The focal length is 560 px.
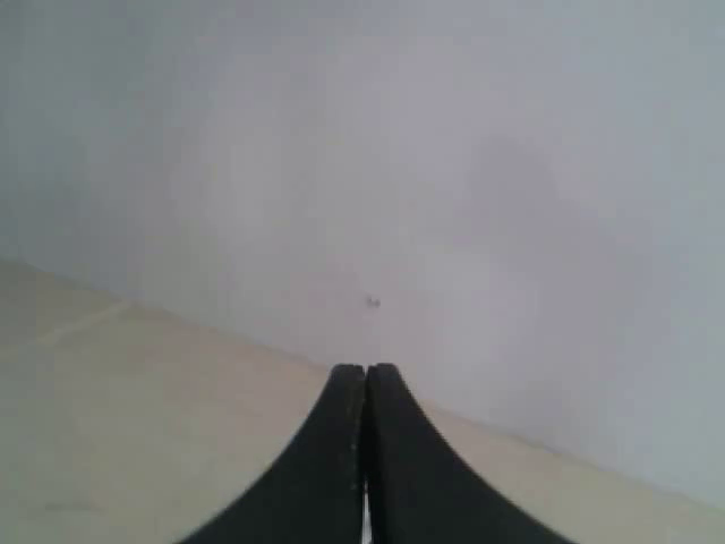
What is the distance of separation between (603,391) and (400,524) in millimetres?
602

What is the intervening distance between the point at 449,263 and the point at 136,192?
21.37 inches

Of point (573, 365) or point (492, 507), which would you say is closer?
point (492, 507)

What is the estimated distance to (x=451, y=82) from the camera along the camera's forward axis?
573 mm

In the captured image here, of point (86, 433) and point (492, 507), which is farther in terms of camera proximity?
point (86, 433)

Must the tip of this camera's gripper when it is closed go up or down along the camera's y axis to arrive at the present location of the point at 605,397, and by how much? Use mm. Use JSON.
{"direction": "down", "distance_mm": 123}

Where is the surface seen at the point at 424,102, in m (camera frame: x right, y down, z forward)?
(0.068, -0.157, 0.596)

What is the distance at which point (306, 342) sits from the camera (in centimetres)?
81.2

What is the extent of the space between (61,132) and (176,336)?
401 millimetres

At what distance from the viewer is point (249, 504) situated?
68mm

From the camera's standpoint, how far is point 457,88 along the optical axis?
1.878 ft

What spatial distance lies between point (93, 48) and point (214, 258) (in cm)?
36.0

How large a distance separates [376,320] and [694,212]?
38.0 centimetres

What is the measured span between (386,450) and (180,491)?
0.60 metres

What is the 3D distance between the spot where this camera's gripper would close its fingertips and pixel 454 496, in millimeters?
51

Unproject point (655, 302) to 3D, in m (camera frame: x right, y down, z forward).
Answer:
(0.282, 0.050, 0.539)

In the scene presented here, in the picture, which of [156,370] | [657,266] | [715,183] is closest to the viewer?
[715,183]

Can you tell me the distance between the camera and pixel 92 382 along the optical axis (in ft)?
2.62

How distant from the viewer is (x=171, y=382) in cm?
80.0

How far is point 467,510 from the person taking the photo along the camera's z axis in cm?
6.7

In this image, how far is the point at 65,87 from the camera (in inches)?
35.82

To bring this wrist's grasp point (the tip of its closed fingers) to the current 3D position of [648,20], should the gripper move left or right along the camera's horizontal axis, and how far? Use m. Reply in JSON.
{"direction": "right", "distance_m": 0.236}

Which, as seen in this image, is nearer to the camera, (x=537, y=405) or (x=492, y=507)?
(x=492, y=507)

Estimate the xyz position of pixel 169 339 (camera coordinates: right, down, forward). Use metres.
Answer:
(-0.313, 0.147, 0.917)

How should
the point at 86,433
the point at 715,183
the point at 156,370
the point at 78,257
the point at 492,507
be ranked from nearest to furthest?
the point at 492,507 → the point at 715,183 → the point at 86,433 → the point at 156,370 → the point at 78,257

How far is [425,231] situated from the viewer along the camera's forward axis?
0.65m

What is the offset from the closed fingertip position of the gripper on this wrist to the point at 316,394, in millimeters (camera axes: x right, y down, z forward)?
(-62, 168, 655)
